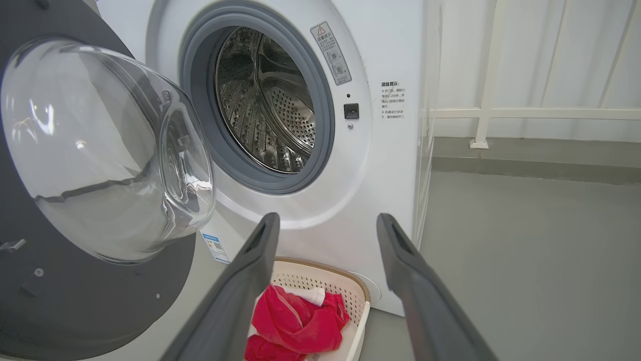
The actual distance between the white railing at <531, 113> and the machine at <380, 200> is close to 95.8 cm.
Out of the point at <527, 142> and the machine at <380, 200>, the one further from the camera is the point at <527, 142>.
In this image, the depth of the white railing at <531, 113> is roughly 93.6 cm.
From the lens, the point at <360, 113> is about 36.0 cm away.
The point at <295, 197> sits 50.8 cm from the camera.
